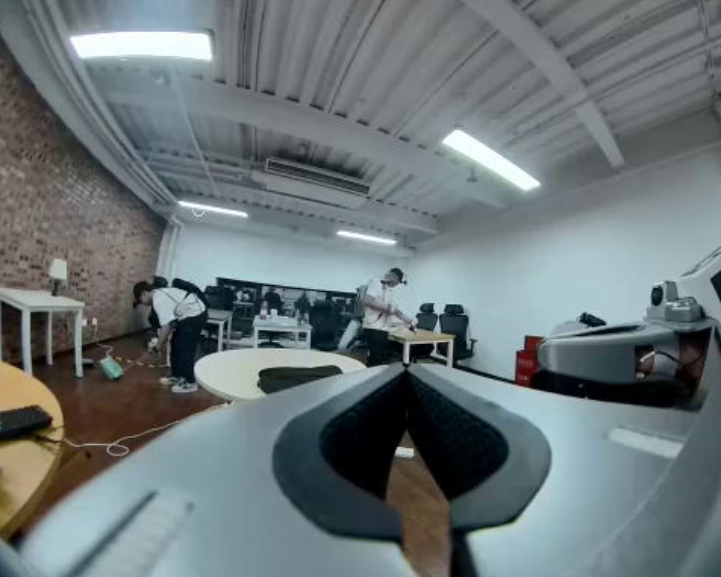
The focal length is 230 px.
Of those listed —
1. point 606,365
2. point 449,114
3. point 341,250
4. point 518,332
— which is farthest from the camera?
point 341,250

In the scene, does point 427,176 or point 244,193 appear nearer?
point 427,176

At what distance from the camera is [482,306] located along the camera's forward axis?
353.2 centimetres

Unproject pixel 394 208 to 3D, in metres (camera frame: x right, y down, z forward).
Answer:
(0.630, -1.549, 4.187)

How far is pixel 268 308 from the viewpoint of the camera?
5.26 meters

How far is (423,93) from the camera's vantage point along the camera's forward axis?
153.7 centimetres

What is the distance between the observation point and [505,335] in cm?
307.6

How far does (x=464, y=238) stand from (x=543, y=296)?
1.91 meters

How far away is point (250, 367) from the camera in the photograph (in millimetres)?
1326

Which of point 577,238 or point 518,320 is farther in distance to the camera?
point 518,320

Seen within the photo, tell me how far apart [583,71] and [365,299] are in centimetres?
317.7

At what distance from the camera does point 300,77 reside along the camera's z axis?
156.1cm

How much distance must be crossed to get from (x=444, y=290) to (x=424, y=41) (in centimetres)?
411.4

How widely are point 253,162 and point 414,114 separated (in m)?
2.23

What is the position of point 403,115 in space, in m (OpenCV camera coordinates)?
(0.376, -1.738, 1.880)

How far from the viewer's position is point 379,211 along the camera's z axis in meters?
4.09

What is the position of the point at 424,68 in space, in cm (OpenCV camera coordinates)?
(44.2, -176.0, 128.3)

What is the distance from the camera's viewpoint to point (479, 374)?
11.285 ft

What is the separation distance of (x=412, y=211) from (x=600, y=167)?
10.840 feet

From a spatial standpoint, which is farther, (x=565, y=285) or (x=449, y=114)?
(x=565, y=285)

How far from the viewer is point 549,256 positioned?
2410 mm

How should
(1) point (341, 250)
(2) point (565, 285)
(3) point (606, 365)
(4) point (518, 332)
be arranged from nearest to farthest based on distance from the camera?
1. (3) point (606, 365)
2. (2) point (565, 285)
3. (4) point (518, 332)
4. (1) point (341, 250)

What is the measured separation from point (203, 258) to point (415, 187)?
466.1 centimetres
